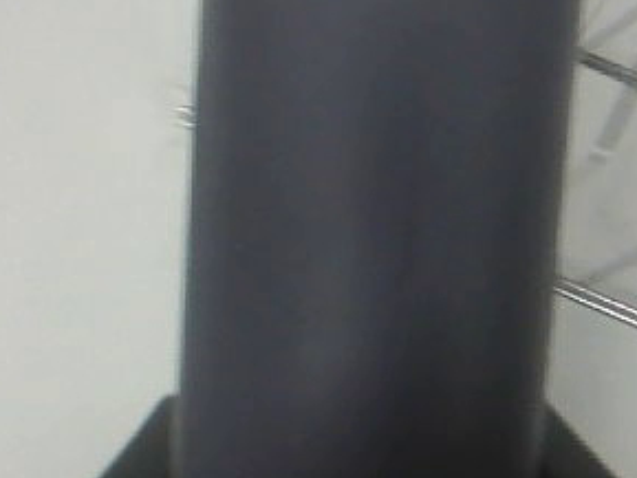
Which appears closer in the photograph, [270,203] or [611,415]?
[270,203]

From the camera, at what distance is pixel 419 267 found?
0.285ft

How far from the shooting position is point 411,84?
85 millimetres

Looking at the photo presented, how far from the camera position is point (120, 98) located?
1.240 feet

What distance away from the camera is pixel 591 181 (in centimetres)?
39.9

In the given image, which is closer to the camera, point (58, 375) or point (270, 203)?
point (270, 203)

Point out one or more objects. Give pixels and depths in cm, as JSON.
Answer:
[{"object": "brush", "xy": [397, 133], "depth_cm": 8.6}]

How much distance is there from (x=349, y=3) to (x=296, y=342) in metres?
0.03

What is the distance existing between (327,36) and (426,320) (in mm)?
24

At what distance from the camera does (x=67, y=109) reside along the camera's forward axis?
14.76 inches

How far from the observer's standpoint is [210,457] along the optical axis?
0.302ft

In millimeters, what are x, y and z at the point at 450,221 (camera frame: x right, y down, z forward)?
(11, -1, 88)

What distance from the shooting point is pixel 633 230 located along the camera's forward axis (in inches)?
15.66

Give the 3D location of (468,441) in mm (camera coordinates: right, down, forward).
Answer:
(12, 17, 91)

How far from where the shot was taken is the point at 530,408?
98mm

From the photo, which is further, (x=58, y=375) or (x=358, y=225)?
(x=58, y=375)
